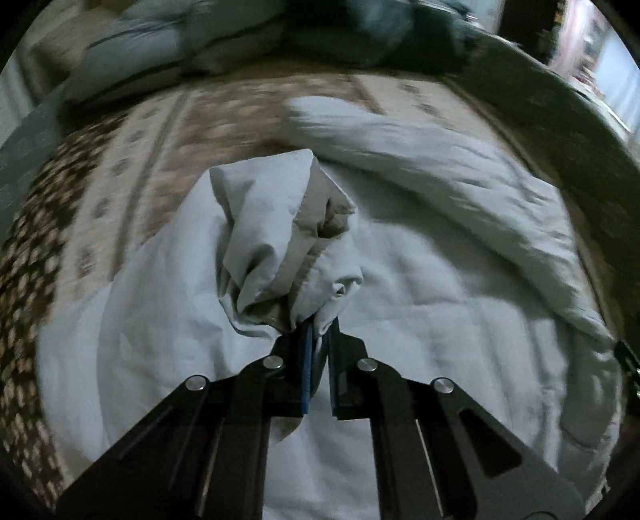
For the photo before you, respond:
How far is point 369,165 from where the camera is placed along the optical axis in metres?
0.262

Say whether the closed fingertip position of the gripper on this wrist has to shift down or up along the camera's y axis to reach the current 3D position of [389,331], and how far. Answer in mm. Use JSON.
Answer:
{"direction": "down", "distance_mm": 23}

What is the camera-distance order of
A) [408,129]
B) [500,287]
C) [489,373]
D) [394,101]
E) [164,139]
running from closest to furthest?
1. [489,373]
2. [500,287]
3. [408,129]
4. [164,139]
5. [394,101]

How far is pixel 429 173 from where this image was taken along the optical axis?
226 millimetres

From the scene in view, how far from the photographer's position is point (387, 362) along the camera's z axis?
164mm

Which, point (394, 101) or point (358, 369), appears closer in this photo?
point (358, 369)

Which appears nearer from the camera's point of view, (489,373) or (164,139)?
(489,373)

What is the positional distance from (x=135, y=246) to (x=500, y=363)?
0.433 meters

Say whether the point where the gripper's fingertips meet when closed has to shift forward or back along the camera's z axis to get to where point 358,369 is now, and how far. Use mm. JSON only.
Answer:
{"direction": "back", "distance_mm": 58}

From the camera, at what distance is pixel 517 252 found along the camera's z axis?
19.6cm

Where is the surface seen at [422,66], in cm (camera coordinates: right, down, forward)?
(31.5, -57.8, 54.1)

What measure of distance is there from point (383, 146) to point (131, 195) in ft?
1.246

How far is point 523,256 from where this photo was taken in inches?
7.60

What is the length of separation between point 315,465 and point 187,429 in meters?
0.131

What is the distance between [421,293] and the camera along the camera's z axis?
0.202 metres

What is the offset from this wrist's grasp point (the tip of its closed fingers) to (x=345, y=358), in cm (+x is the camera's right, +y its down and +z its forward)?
(0.9, 0.1, -5.0)

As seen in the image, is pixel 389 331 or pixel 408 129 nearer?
pixel 389 331

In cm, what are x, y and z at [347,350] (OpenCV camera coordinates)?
(1.0, 3.4, 8.5)

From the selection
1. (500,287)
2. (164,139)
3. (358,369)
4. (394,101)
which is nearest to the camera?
(358,369)

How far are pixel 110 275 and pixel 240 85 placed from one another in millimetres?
502

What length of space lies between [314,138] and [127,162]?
37.3 centimetres

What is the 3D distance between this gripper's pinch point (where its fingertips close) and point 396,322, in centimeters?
8.3

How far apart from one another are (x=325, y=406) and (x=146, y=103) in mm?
811

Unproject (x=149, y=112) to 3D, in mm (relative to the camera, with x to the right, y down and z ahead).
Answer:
(-436, -368, 443)

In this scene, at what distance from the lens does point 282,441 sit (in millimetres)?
135

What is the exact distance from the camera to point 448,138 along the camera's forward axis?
0.825 ft

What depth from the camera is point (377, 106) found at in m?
0.429
